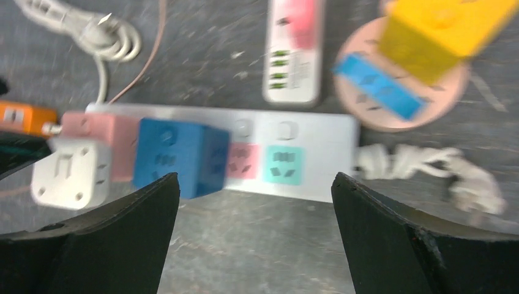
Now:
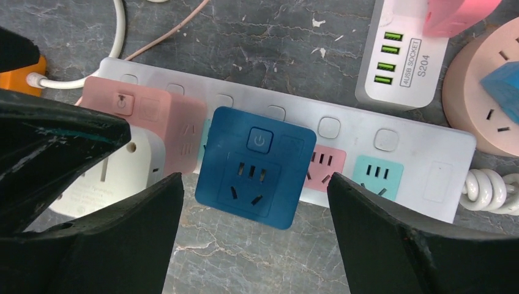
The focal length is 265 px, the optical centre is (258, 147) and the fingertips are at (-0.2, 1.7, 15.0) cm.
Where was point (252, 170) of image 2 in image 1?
[165, 159]
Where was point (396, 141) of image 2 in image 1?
[295, 130]
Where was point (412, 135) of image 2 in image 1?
[305, 124]
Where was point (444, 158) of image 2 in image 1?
[333, 138]
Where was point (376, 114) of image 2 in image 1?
[275, 112]
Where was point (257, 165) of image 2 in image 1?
[167, 154]
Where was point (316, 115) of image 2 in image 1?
[233, 120]
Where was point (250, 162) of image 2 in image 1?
[162, 153]
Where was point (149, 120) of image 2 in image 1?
[101, 135]
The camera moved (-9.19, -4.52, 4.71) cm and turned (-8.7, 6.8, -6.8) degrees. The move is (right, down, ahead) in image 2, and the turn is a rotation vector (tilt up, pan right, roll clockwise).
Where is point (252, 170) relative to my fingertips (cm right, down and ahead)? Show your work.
In image 1: (165, 159)
Lens distortion: small
Without the rotation = (165, 159) rotated by (8.7, -6.8, 6.8) degrees = (129, 105)
Shift in x = 129 - 252 = -123 px
Pixels from centre = 129 - 258 = -129 px
Depth = (focal length * move right - pixels from centre * move ahead) / shift = (265 * (-9.19) - (-129) * 4.71) / (-123) = (-2435.35 - (-607.59)) / (-123) = -1827.76 / (-123) = 14.9 cm
Right of the camera = (x - centre x) * depth / focal length = (252 - 258) * 14.9 / 265 = -0.3 cm
Down from the camera = (y - centre y) * depth / focal length = (170 - 147) * 14.9 / 265 = 1.3 cm
Offset = (right, down, depth) - fingertips = (-0.3, 1.3, 14.9) - (-0.2, 1.7, 15.0) = (-0.1, -0.4, -0.1) cm
Would the fingertips close on that exact spot? yes
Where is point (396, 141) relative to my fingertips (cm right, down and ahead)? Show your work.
In image 1: (295, 130)
Lens distortion: small
Without the rotation = (295, 130) rotated by (8.7, -6.8, 6.8) degrees = (268, 92)
Shift in x = 268 - 396 = -128 px
Pixels from centre = 268 - 258 = 10 px
Depth = (focal length * move right - pixels from centre * move ahead) / shift = (265 * (-9.19) - 10 * 4.71) / (-128) = (-2435.35 - 47.1) / (-128) = -2482.45 / (-128) = 19.4 cm
Right of the camera = (x - centre x) * depth / focal length = (396 - 258) * 19.4 / 265 = 10.1 cm
Down from the camera = (y - centre y) * depth / focal length = (141 - 147) * 19.4 / 265 = -0.4 cm
Offset = (right, down, depth) - fingertips = (10.1, -0.4, 19.4) - (-0.2, 1.7, 15.0) = (10.3, -2.1, 4.4) cm
Would the fingertips close on that exact spot? no
